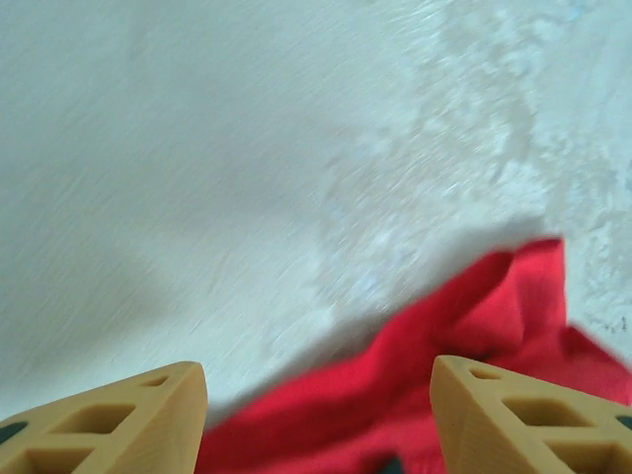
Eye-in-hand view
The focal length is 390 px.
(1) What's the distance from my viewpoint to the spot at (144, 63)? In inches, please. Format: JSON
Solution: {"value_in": 4}
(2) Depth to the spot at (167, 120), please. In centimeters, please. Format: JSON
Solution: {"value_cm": 11}
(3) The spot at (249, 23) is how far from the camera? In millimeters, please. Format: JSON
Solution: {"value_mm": 115}
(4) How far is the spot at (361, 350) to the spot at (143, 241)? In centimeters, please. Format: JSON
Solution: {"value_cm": 9}
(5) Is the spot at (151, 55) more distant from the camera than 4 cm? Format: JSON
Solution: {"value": true}
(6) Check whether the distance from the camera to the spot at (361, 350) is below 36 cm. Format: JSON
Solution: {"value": true}
